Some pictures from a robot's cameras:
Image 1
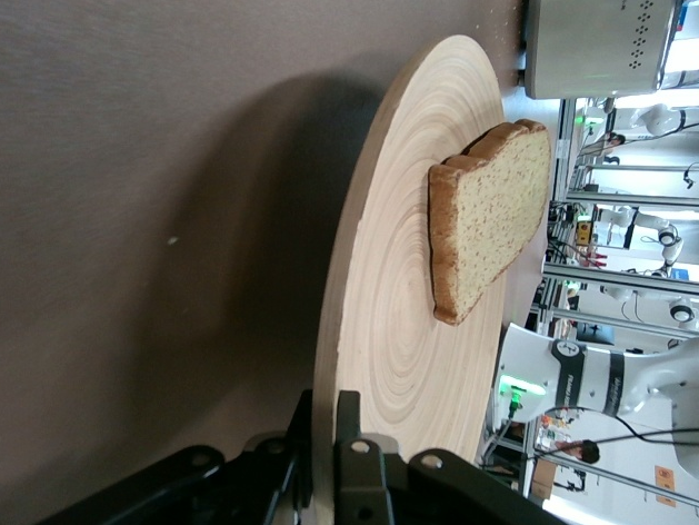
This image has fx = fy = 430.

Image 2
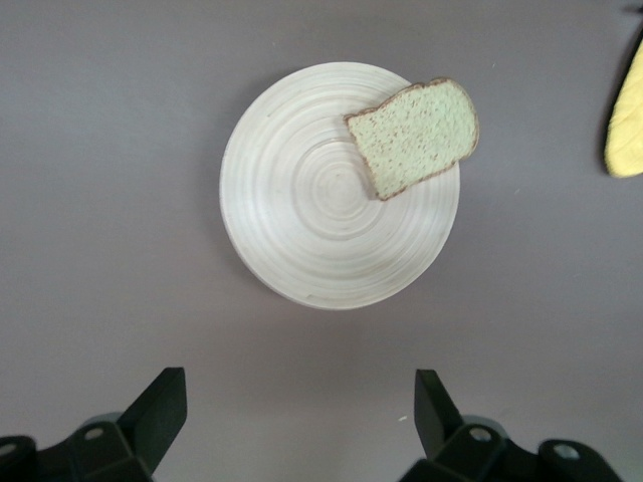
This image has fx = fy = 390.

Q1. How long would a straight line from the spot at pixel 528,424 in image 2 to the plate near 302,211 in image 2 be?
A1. That's roughly 55.5 centimeters.

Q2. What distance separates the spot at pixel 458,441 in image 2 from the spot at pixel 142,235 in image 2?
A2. Close to 46.2 centimeters.

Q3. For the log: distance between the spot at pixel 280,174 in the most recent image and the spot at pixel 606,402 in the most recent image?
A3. Straight line: 71.4 centimeters.

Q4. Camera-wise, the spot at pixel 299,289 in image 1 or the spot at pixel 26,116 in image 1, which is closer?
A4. The nearer one is the spot at pixel 26,116 in image 1.

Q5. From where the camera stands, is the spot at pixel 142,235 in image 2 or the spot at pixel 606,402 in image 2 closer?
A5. Looks like the spot at pixel 142,235 in image 2.

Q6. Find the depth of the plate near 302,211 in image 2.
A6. 50.3 centimeters, roughly.

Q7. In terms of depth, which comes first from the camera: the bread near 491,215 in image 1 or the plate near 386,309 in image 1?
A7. Should be the plate.

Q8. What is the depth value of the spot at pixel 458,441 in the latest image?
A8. Somewhere near 10.2 centimeters.

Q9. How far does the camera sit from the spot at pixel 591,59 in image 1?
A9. About 57.5 centimeters from the camera.

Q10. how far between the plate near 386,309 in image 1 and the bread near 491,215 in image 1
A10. Best guess: 11.6 centimeters.

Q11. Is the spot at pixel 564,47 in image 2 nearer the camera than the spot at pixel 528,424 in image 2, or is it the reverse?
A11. The spot at pixel 564,47 in image 2 is closer.

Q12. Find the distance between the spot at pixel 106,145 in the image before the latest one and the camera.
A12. About 12.3 centimeters from the camera.

